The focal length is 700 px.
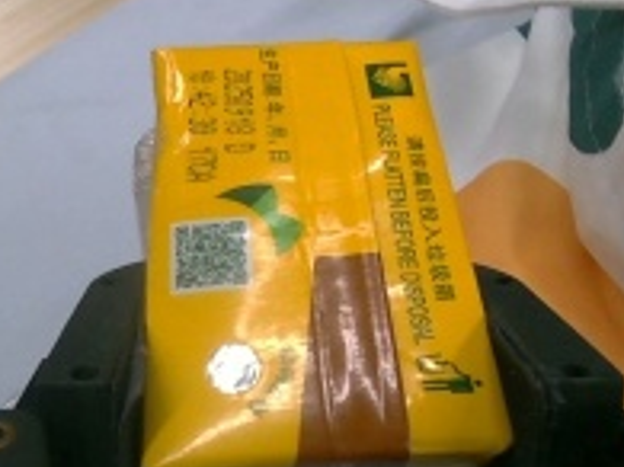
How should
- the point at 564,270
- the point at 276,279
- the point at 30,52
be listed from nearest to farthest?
the point at 276,279
the point at 564,270
the point at 30,52

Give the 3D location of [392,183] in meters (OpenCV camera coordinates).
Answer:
(0.010, -0.006, 0.091)

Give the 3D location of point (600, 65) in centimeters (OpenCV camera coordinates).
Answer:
(8.3, -4.9, 21.6)

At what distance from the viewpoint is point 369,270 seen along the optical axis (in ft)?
0.277

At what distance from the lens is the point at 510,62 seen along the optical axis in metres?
0.307

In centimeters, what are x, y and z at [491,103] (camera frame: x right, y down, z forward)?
(7.1, -5.2, 29.4)

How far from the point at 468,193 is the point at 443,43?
0.122m

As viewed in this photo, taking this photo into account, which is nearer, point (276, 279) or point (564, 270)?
point (276, 279)

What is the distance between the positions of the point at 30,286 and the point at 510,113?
0.196m

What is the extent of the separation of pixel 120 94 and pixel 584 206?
0.205m

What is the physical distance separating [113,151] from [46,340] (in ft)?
0.306

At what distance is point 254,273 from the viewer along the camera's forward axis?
0.269ft

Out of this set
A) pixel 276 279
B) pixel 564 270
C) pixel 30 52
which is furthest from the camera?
pixel 30 52

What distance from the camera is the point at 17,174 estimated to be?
0.290 meters

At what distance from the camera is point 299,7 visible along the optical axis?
0.364m

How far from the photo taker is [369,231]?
87 millimetres

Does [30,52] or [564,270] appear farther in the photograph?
[30,52]

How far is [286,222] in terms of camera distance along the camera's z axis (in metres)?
0.086

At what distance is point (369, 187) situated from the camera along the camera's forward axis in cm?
9.1

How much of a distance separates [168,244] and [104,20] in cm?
30.1

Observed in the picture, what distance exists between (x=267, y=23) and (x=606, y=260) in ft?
0.669

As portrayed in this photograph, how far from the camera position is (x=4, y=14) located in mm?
374
